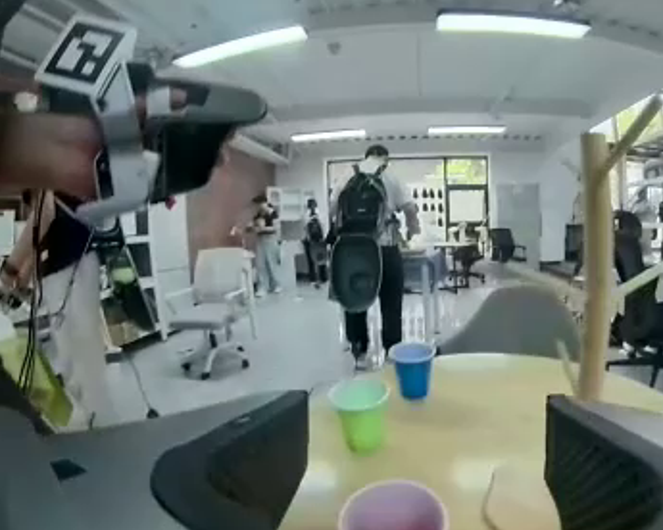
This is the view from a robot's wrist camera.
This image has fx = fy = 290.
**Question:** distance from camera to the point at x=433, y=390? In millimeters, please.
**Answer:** 437 mm

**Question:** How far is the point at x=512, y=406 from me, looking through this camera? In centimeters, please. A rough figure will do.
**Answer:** 35 cm

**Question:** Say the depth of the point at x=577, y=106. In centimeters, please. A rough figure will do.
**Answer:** 286 cm

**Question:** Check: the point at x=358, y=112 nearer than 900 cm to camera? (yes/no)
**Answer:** yes

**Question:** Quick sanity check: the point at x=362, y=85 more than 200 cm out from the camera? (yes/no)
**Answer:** yes

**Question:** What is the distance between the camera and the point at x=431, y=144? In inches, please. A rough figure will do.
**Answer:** 187 in

